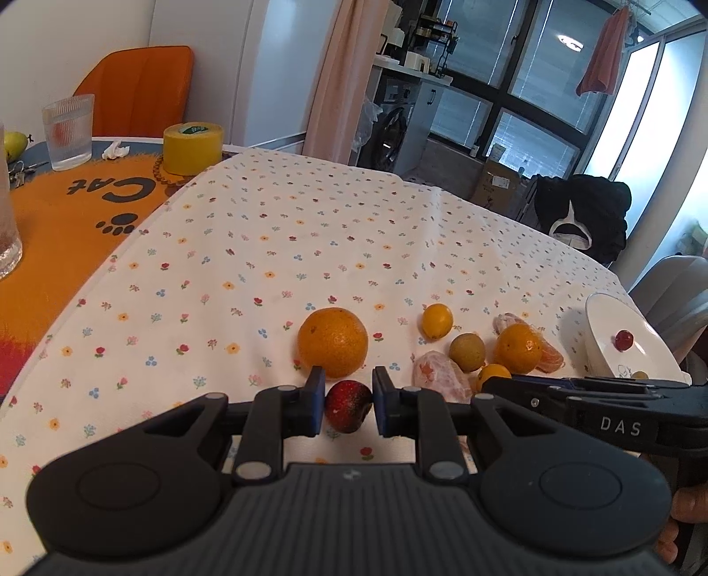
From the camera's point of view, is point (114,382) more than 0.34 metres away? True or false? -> False
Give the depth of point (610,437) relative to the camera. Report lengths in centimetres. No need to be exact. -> The depth is 10 centimetres.
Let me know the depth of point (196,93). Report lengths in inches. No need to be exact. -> I'd estimate 30 inches.
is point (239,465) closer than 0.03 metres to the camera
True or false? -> False
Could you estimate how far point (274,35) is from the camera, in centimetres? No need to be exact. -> The depth is 65 centimetres.
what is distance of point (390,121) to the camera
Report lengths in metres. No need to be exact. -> 1.58 metres.
